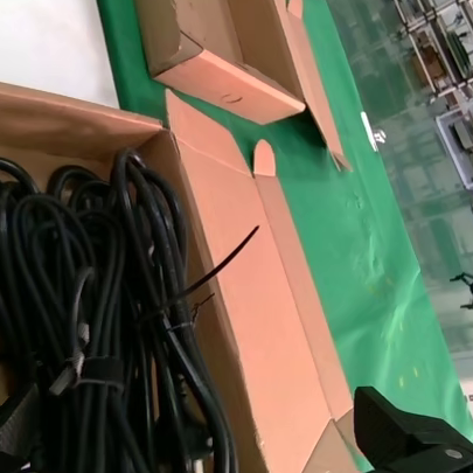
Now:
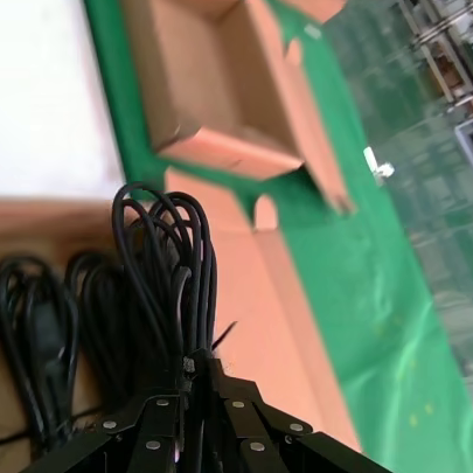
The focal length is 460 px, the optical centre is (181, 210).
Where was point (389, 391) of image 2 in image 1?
[380, 351]
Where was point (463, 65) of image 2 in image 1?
[447, 57]
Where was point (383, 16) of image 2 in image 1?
[373, 3]
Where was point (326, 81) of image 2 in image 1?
[324, 41]
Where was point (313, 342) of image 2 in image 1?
[309, 293]
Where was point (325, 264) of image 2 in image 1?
[321, 219]
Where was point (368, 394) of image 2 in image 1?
[361, 351]
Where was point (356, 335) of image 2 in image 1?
[350, 293]
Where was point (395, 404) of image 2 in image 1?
[385, 365]
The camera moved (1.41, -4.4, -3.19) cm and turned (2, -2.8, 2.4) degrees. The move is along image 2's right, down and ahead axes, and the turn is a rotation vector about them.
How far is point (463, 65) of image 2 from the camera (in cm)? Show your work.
In image 1: (447, 57)
Lens distortion: small
Corrected for the turn = (447, 57) rotated by (-2, 2.8, -2.4) degrees = (468, 59)
Parallax in y = 59 - 65 = -6 px, too small to triangulate
Depth by eye ≈ 327.7 cm
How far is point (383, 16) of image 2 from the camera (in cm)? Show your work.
In image 1: (373, 3)
Lens distortion: small
Corrected for the turn = (373, 3) rotated by (-2, 2.8, -2.4) degrees = (388, 10)
Parallax in y = 10 - 16 = -6 px, too small to triangulate
Depth by eye ≈ 355.9 cm
